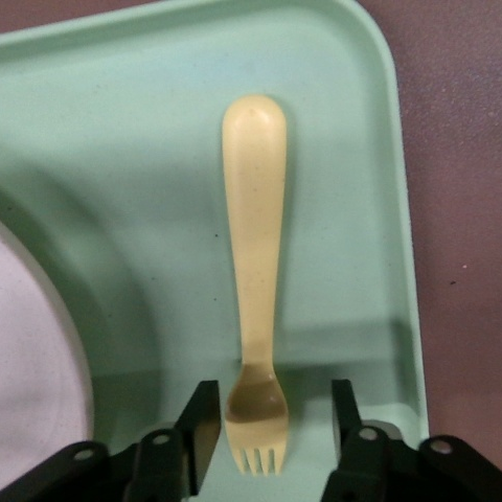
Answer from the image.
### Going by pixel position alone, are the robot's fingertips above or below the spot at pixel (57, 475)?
above

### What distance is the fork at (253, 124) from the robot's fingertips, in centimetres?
10.6 centimetres

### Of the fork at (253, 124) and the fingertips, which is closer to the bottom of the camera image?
the fingertips

